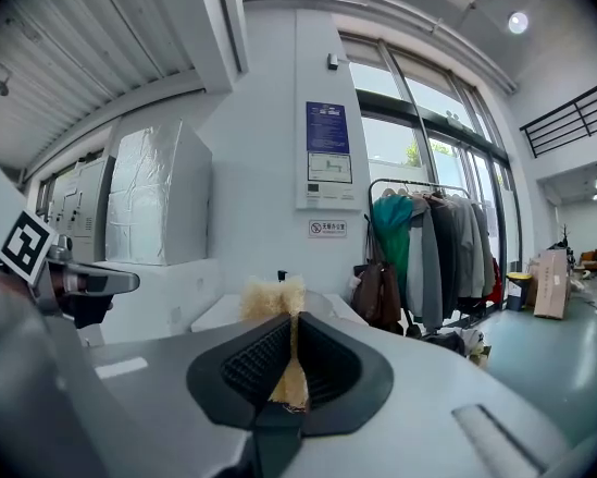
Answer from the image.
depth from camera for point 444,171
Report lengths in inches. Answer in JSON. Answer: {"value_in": 59.0}
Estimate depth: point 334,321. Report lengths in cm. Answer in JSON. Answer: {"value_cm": 9.5}
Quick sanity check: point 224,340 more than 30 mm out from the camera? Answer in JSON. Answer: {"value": true}
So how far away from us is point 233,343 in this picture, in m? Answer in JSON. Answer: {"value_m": 0.066}
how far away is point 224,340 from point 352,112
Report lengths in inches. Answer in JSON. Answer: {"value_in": 59.7}
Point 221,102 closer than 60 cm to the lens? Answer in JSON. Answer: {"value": false}
